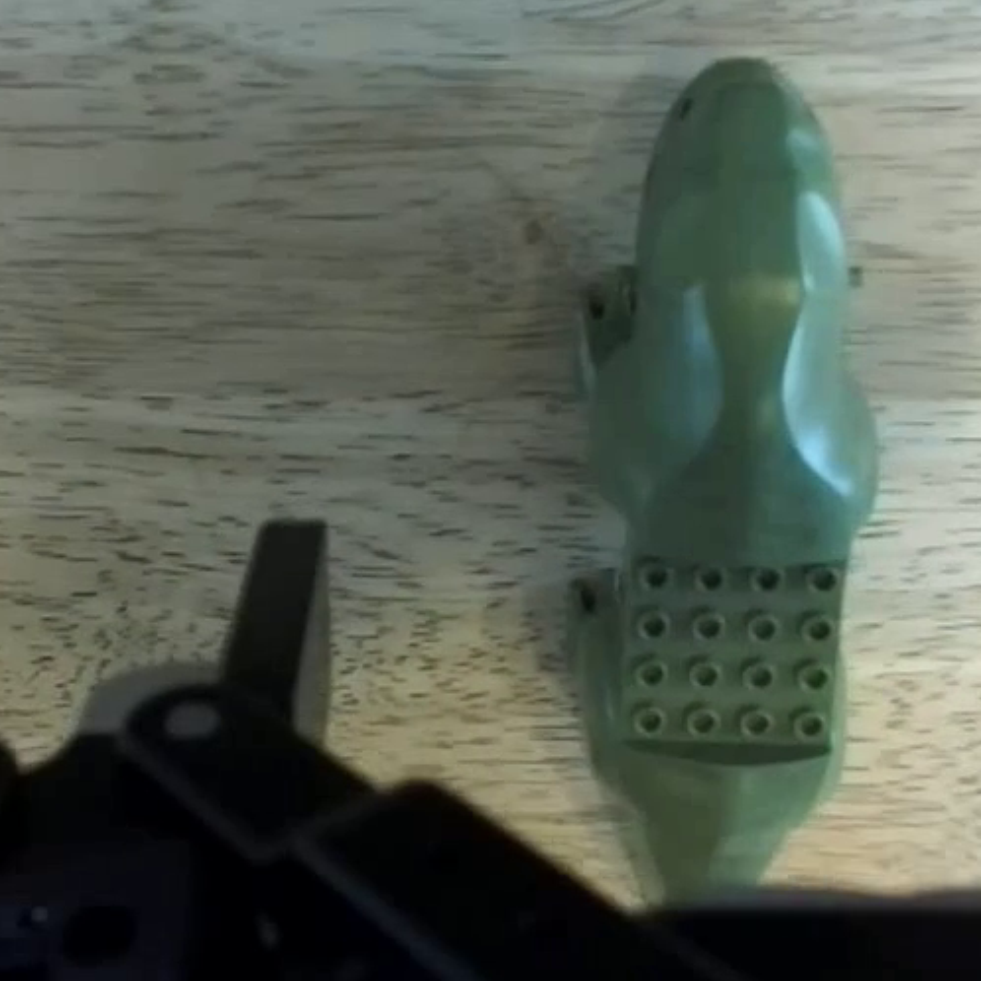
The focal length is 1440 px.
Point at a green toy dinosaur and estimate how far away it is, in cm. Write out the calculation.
Pixel: (733, 442)
Edges: (593, 475), (874, 483)
Span in pixels = sqrt((874 - 593)^2 + (483 - 475)^2) = 281 px
Real span: about 4.2 cm
Distance = focal length * real span / span in pixels = 1440 * 4.2 / 281 = 21.5 cm
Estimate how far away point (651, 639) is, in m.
0.217
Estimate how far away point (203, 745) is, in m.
0.111
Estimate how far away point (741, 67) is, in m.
0.211
